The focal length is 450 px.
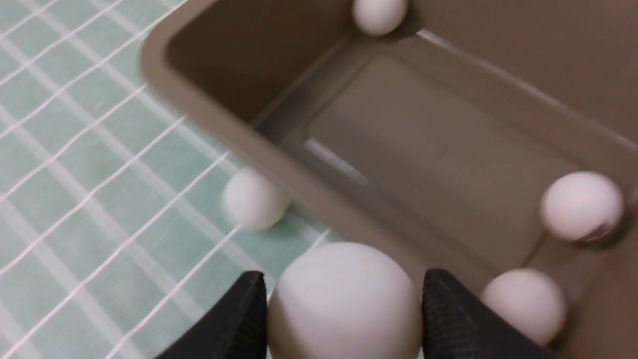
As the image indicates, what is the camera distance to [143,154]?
12.34 inches

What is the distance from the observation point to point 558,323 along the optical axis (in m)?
0.23

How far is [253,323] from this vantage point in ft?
0.34

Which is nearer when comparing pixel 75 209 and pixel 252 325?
pixel 252 325

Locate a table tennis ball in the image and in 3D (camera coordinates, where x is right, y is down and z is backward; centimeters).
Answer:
[344, 298], at (0.4, 2.6, -10.4)

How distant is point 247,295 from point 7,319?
0.804 feet

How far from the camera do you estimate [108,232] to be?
0.951 feet

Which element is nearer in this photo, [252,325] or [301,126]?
[252,325]

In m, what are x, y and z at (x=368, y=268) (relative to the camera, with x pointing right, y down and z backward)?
(0.010, 0.020, -0.110)

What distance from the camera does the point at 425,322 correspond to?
11.1 cm

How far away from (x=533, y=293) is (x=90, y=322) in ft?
0.81

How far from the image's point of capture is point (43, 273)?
27.9 cm

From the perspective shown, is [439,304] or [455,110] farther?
[455,110]

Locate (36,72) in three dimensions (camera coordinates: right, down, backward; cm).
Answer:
(-22.5, -8.9, -34.8)

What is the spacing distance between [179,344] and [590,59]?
1.043 ft

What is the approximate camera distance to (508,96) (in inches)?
12.66

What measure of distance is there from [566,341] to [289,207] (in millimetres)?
175

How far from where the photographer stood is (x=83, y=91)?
339 mm
